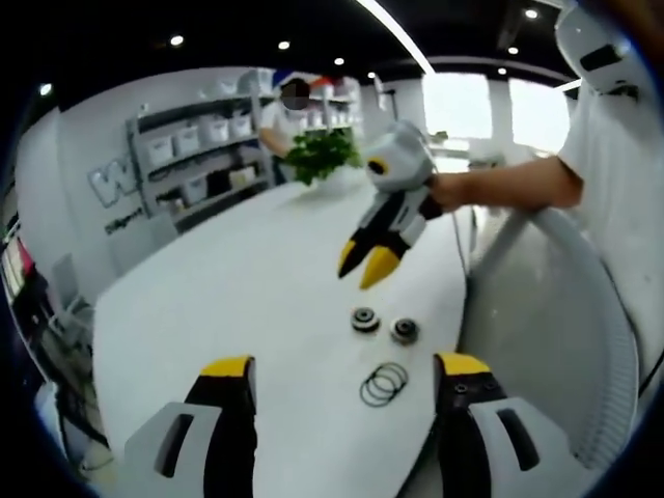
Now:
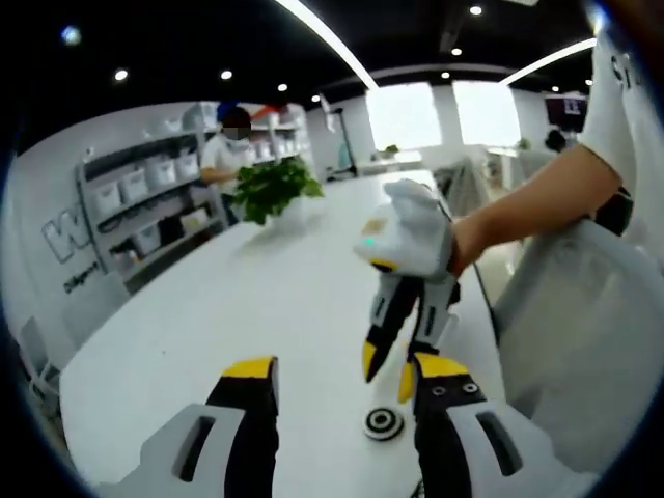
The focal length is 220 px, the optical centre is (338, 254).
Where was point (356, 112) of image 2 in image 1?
[409, 94]
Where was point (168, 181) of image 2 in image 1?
[220, 138]
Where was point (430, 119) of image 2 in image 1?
[482, 112]
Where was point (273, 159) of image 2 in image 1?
[325, 128]
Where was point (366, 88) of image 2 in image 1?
[423, 72]
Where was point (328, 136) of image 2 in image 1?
[379, 114]
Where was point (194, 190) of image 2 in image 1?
[244, 149]
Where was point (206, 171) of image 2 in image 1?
[264, 134]
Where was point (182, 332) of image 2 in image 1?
[230, 258]
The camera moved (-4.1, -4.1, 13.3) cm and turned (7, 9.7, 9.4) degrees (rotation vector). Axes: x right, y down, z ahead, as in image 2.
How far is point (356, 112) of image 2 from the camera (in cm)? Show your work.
Same point in image 1: (409, 94)
Lens distortion: too large to triangulate
Estimated depth ≈ 449.8 cm
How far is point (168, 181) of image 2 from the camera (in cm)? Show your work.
Same point in image 1: (220, 138)
Lens distortion: too large to triangulate
Estimated depth ≈ 155.9 cm
